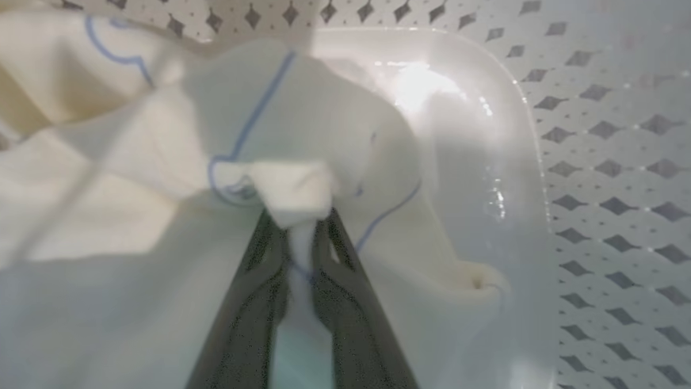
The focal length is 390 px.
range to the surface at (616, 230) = 0.20 meters.
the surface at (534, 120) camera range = 0.19 meters.
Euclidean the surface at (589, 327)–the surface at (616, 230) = 0.05 meters.
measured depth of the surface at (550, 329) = 0.22 meters.
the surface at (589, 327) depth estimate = 0.22 meters.
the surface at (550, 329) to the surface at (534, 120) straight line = 0.11 meters.
